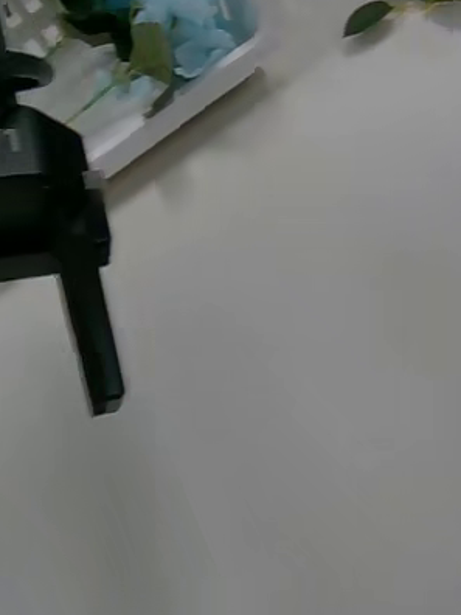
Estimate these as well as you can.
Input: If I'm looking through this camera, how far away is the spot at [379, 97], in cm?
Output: 47.1
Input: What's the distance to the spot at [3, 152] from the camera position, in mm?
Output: 172
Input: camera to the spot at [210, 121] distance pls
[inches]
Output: 21.1
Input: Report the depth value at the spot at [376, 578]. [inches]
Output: 11.1
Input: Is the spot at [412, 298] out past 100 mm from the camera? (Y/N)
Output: Y
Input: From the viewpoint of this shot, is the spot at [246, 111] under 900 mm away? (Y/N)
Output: Y
